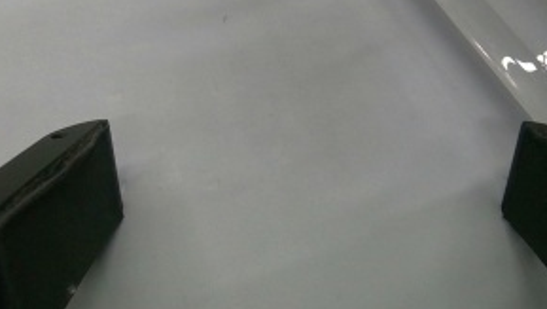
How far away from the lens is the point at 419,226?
4.85 inches

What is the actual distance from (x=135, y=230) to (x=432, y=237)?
3.32 inches

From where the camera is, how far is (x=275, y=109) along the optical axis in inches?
5.46

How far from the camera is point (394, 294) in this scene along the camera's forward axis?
0.116 m

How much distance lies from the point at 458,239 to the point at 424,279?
0.84 inches

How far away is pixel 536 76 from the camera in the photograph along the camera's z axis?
14.1 centimetres

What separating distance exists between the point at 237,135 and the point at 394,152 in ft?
0.169

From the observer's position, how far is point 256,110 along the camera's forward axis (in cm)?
13.9

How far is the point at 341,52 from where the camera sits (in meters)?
0.147

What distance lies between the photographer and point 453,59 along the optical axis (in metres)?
0.144

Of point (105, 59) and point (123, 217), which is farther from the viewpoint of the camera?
point (105, 59)

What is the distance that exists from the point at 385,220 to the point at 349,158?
0.074 feet

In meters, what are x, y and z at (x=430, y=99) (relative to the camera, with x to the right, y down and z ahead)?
(0.054, -0.019, 0.139)

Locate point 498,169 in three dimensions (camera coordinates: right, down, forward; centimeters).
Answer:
(6.5, 0.4, 11.6)

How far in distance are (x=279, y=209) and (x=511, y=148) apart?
2.93 inches

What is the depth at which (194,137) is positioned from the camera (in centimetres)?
13.6

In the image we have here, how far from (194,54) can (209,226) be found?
63 mm

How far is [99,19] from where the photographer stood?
155mm

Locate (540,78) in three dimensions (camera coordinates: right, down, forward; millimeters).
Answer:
(94, -27, 140)

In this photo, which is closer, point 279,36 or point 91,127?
point 91,127
